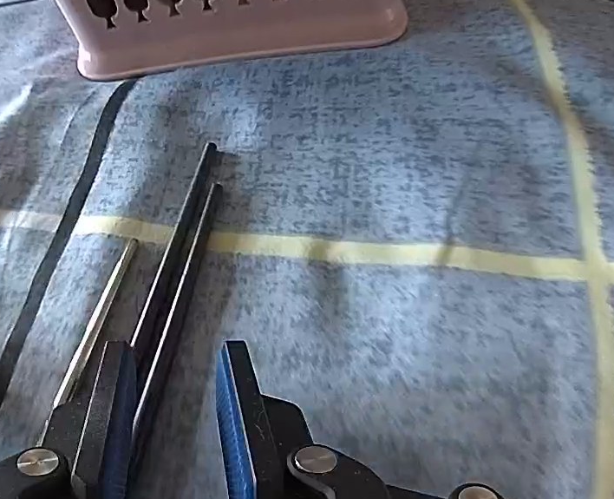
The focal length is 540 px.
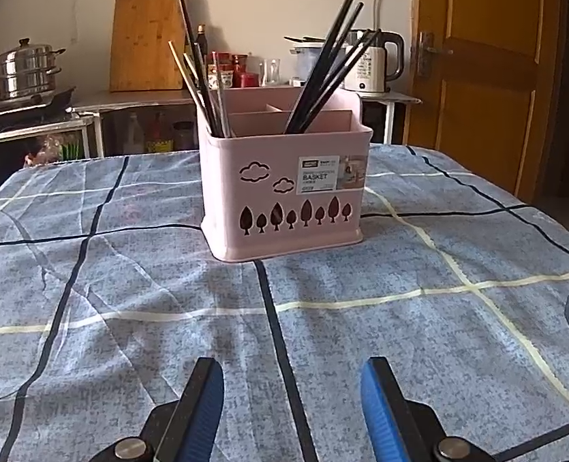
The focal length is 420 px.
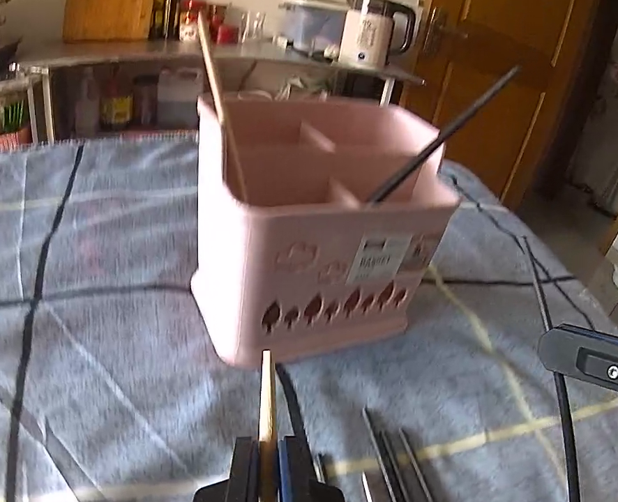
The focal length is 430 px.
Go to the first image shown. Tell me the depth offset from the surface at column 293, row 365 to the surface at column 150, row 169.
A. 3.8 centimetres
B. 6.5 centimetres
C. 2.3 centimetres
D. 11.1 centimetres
A
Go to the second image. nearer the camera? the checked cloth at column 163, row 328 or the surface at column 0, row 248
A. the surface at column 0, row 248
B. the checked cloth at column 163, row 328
B
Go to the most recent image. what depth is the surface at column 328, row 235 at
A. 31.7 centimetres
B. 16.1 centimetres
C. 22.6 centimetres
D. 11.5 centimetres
C
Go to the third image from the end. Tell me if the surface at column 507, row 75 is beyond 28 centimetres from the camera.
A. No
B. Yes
A
